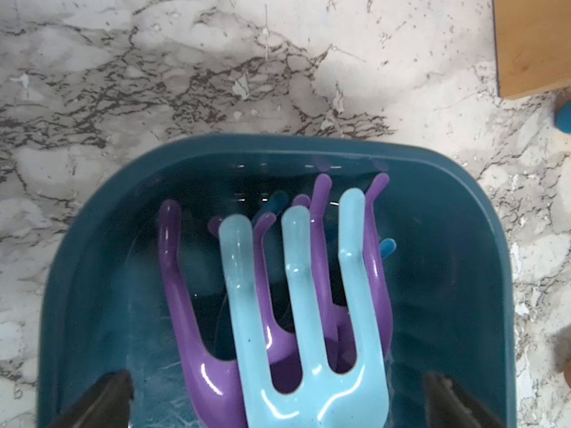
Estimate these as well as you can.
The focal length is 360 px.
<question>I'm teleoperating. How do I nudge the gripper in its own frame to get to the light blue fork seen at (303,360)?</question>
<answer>0.4 in to the right / 0.8 in down / 1.0 in forward</answer>
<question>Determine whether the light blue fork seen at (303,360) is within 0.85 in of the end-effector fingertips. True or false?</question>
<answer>False</answer>
